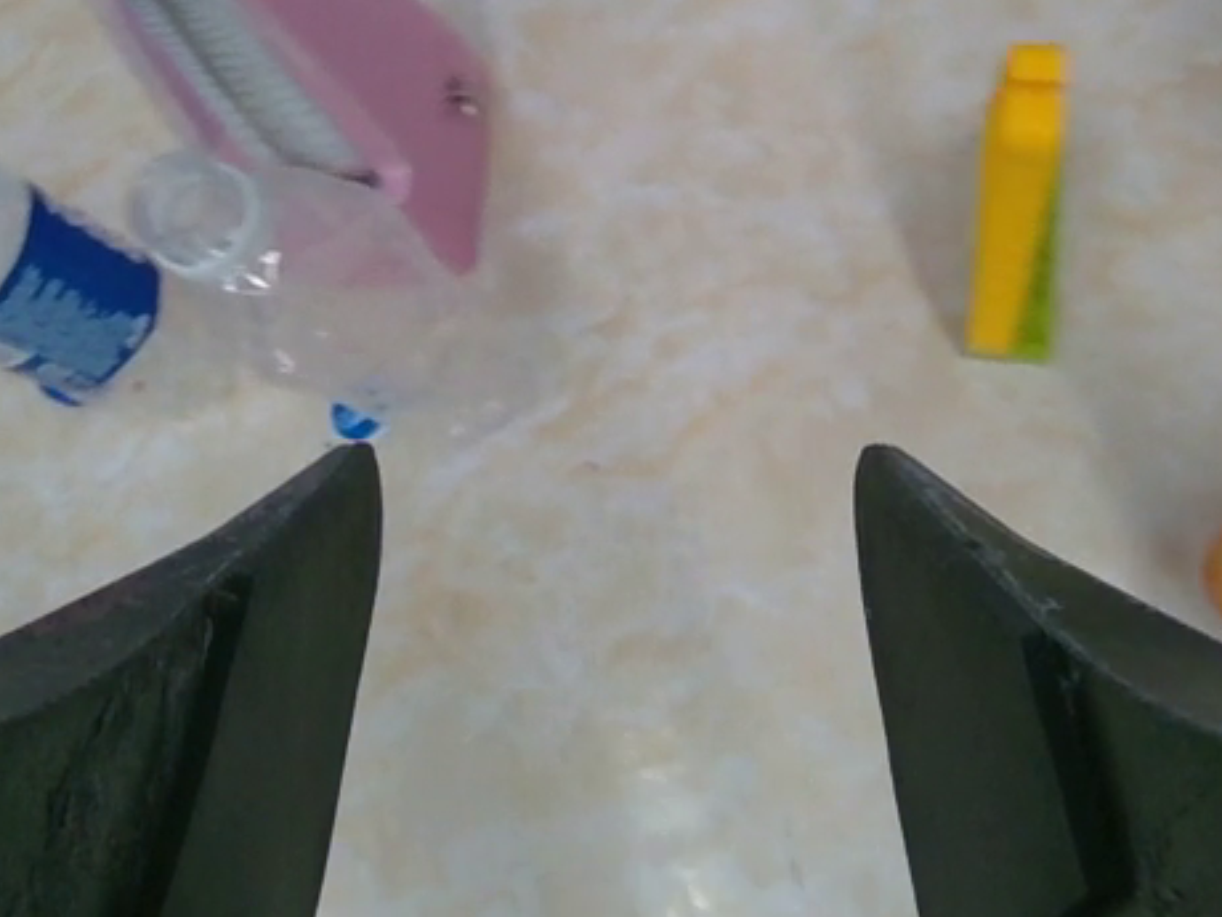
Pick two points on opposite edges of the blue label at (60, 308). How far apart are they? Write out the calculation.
True span ~ 5.6 cm
Opposite edges: (18, 374), (105, 240)
Span in pixels = sqrt((105 - 18)**2 + (374 - 240)**2) = 160 px
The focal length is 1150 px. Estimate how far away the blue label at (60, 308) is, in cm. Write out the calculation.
Depth = focal length * true span / span in pixels = 1150 * 5.6 / 160 = 40.2 cm
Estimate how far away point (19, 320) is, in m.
0.385
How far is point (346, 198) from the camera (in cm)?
34.1
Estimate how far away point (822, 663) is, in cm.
42.3
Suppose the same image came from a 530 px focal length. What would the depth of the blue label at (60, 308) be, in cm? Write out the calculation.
Depth = focal length * true span / span in pixels = 530 * 5.6 / 160 = 18.6 cm
